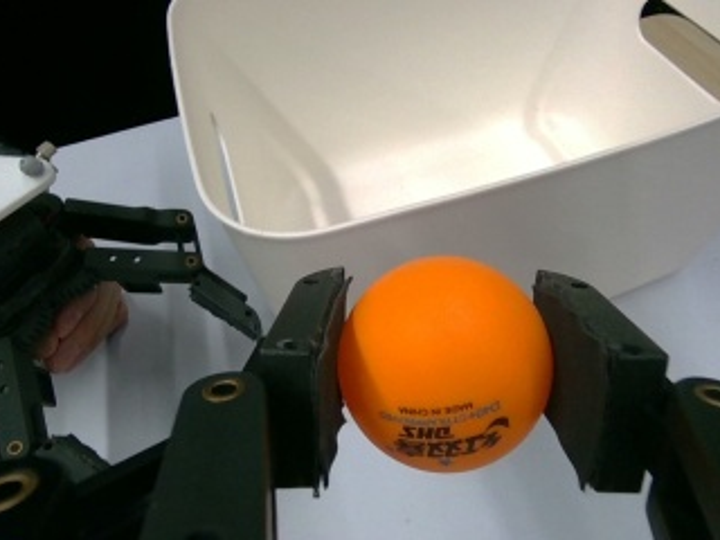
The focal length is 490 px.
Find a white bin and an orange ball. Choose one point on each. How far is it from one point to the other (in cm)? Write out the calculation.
White bin: at (500, 214), depth ≈ 16.6 cm
Orange ball: at (446, 363), depth ≈ 7.9 cm
Offset across the image ≈ 4.4 cm
Depth offset = 16.6 − 7.9 = 8.7 cm
Straight-line distance = √(offset across the image² + depth offset²) = √(4.4² + 8.7²) = 9.7 cm
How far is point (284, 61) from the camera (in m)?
0.281
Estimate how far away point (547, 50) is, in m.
0.337
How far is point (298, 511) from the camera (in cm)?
24.0
